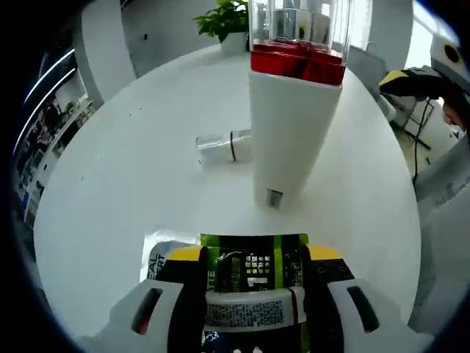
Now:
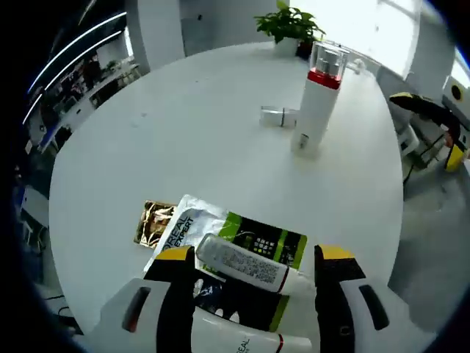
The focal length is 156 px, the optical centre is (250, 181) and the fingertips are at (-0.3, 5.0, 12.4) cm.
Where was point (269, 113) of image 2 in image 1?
[209, 148]
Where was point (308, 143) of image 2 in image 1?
[282, 199]
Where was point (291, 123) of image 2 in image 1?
[248, 156]
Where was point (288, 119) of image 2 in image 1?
[241, 150]
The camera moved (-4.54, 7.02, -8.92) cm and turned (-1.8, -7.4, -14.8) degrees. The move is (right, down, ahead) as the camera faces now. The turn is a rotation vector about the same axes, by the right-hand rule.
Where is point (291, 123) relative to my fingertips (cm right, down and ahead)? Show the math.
Same point in image 1: (248, 156)
Lens distortion: too large to triangulate
Estimated depth ≈ 25.7 cm
Right of the camera ≈ 7.4 cm
Down from the camera ≈ -10.2 cm
From the fingertips = (right, down, depth) − fingertips = (7.4, -10.2, 25.7) − (-0.3, 5.0, 12.4) = (7.7, -15.2, 13.3) cm
Would the fingertips close on that exact spot? no
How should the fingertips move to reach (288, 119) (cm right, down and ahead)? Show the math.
Same point in image 1: (241, 150)
Lens distortion: too large to triangulate
Estimated depth ≈ 24.9 cm
Right of the camera ≈ 6.7 cm
Down from the camera ≈ -10.7 cm
From the fingertips = (right, down, depth) − fingertips = (6.7, -10.7, 24.9) − (-0.3, 5.0, 12.4) = (7.0, -15.7, 12.5) cm
Would the fingertips close on that exact spot? no
